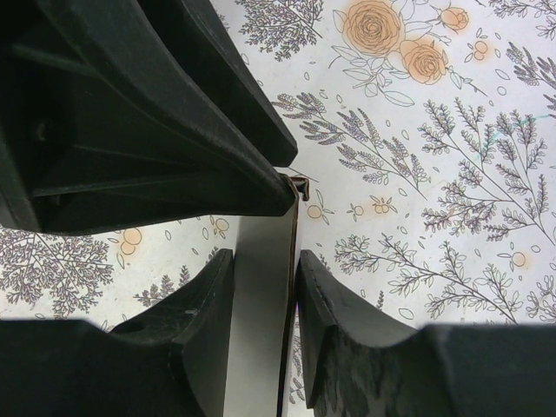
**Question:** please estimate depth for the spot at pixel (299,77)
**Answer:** 23.8 cm

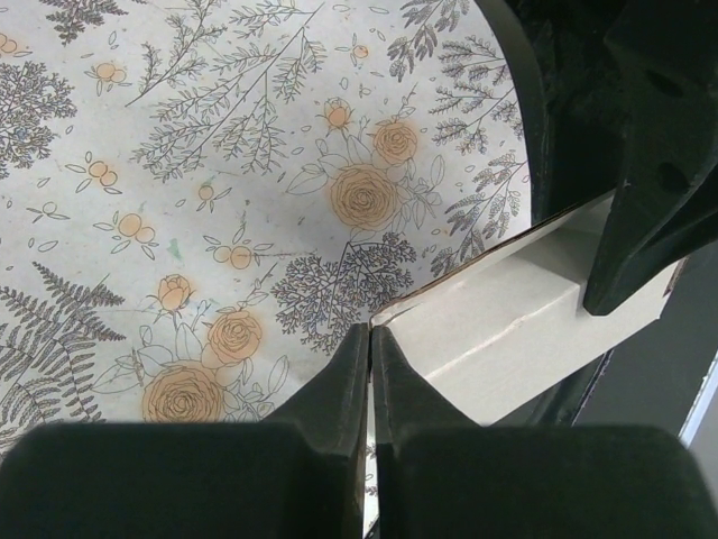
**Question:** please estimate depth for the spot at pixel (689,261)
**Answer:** 29.4 cm

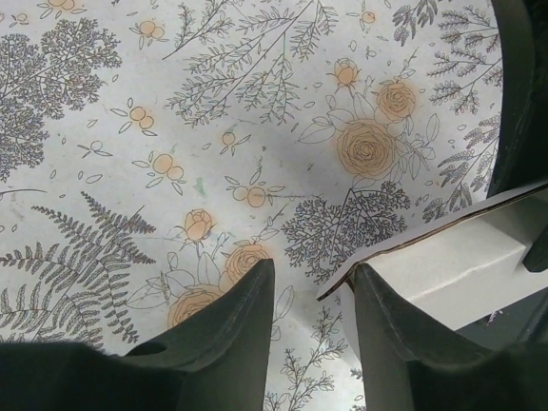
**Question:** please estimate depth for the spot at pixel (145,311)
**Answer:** 24.3 cm

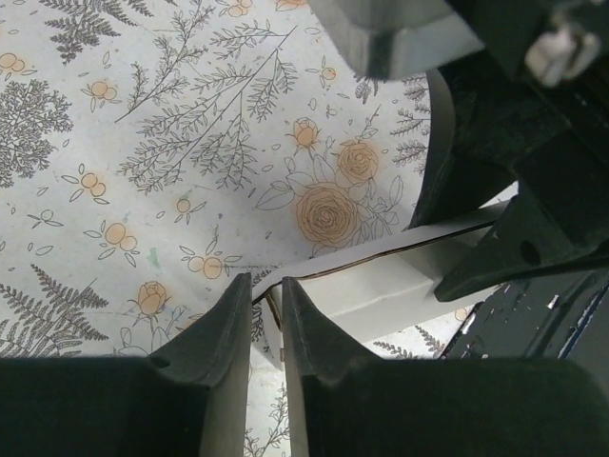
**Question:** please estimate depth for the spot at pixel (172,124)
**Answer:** 25.5 cm

